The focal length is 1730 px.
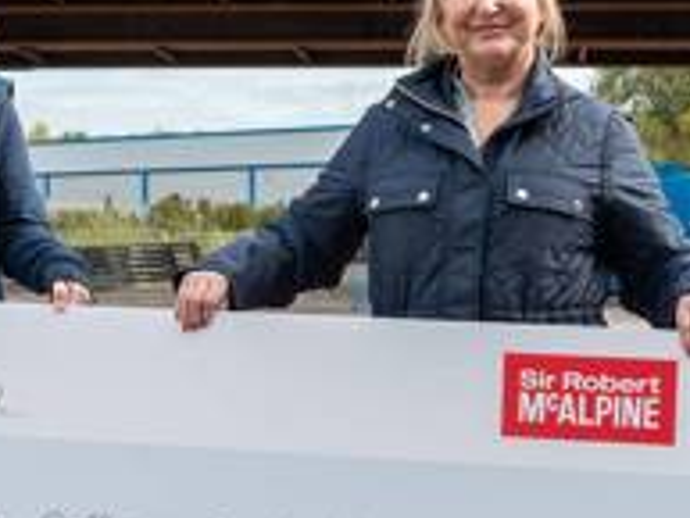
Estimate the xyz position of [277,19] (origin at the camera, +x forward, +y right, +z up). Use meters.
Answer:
(28.41, -1.12, 3.93)

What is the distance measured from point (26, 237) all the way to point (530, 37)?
1271 mm

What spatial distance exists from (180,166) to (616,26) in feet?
143

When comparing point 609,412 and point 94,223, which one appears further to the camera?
point 94,223

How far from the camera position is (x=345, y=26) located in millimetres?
28730

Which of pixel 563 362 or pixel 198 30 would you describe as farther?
pixel 198 30

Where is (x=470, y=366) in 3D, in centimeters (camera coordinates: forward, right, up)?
(338, 24, -21)

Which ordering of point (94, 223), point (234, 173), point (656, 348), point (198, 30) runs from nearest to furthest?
point (656, 348) → point (198, 30) → point (94, 223) → point (234, 173)

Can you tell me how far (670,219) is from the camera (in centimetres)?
336

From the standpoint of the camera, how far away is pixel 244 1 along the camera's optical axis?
26.2 meters

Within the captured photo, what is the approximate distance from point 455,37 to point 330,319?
614 millimetres

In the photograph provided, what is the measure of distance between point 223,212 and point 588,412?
4603 centimetres

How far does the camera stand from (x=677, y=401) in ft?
10.8

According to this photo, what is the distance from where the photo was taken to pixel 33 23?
28.4 metres

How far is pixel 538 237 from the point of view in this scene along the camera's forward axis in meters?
3.36

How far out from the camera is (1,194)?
397 centimetres

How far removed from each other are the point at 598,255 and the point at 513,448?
422 millimetres

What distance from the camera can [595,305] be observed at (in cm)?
343

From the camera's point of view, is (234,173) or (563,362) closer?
(563,362)

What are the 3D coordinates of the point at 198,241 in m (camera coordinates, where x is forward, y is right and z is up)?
(38.63, -3.29, 0.40)

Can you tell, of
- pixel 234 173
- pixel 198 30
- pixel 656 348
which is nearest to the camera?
pixel 656 348

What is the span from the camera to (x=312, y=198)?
11.7 ft

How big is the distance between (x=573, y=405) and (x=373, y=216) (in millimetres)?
542
